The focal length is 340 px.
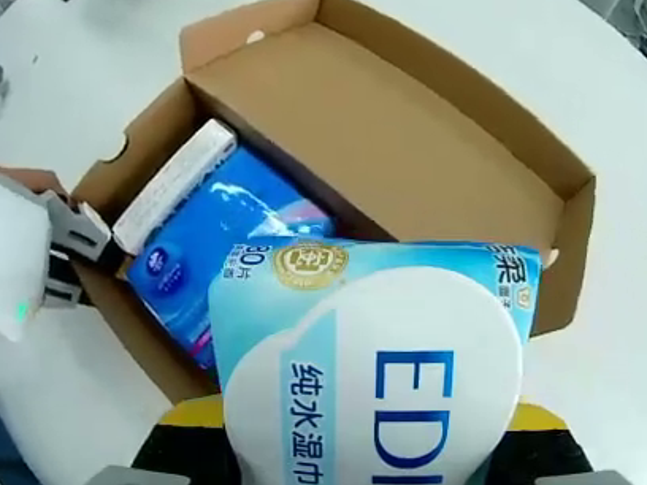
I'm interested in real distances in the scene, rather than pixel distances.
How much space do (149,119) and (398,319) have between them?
24.0 cm

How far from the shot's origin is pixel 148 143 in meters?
0.231

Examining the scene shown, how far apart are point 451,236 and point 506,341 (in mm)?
131

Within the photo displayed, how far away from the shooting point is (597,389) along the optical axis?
22.7 centimetres

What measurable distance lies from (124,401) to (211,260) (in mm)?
181

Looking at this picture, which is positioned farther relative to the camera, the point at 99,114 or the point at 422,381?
the point at 99,114

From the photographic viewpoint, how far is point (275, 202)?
219mm

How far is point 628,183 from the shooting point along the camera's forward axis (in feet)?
0.939

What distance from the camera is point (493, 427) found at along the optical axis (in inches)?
2.48

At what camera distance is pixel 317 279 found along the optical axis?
0.250ft

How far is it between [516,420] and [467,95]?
247mm

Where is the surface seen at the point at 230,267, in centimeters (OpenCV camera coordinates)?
(-2.4, 0.6, 8.3)

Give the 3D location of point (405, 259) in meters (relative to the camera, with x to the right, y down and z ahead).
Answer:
(0.019, 0.004, 0.075)

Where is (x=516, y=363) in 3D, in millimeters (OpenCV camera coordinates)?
(44, 28, 64)

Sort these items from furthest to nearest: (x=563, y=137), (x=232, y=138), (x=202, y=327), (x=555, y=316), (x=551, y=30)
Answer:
(x=551, y=30) > (x=563, y=137) > (x=232, y=138) > (x=202, y=327) > (x=555, y=316)

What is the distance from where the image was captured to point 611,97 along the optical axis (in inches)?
12.78

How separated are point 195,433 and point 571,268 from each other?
20.2 cm

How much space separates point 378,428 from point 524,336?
0.041m

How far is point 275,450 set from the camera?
0.069 m

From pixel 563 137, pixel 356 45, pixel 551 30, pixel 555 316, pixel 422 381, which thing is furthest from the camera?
pixel 551 30

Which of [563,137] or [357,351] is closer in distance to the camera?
[357,351]

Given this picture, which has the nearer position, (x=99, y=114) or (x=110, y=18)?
(x=99, y=114)

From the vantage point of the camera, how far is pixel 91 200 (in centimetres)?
21.4
